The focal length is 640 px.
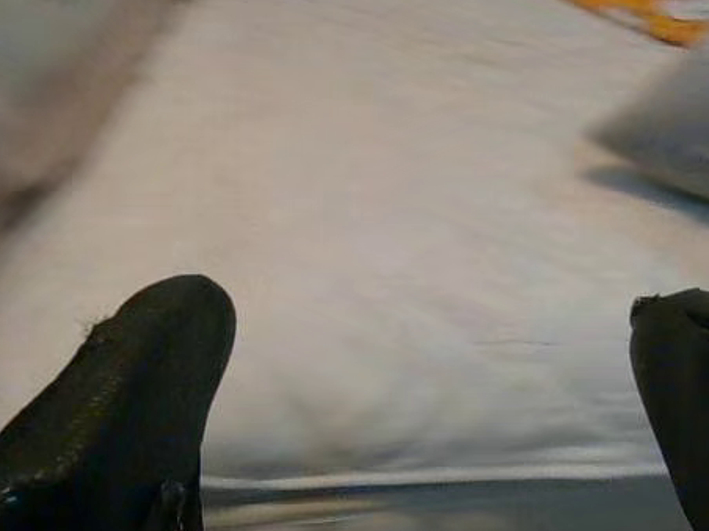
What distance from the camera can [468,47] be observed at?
2.978 feet

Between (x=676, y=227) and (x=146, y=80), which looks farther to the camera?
(x=146, y=80)

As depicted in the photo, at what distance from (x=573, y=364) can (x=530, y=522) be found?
11.1 cm

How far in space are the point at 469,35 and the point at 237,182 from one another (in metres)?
0.543

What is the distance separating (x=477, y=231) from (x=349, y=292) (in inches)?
4.84

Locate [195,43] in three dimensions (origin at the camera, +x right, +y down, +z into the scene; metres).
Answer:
(-0.231, -0.323, 0.945)

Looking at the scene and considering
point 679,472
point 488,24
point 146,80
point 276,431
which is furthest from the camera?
point 488,24

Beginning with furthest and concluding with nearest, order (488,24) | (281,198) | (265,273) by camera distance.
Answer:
1. (488,24)
2. (281,198)
3. (265,273)

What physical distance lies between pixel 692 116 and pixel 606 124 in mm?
74

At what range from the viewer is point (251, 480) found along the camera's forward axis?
391 millimetres

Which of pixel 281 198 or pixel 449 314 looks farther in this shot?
pixel 281 198

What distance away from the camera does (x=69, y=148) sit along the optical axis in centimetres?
61.8

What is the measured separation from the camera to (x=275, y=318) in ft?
1.389

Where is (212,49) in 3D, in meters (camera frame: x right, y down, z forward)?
(-0.199, -0.304, 0.914)

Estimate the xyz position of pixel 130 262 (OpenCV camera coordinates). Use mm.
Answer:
(-163, -2, 477)

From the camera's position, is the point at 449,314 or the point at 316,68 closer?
the point at 449,314

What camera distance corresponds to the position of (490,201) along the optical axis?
53.9cm

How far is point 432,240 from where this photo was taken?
1.606 ft

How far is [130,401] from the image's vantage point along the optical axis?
0.223 feet

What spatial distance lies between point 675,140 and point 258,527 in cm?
41.2

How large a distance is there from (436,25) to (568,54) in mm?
220

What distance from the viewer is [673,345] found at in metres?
0.088

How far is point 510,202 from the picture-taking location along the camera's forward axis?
21.12 inches
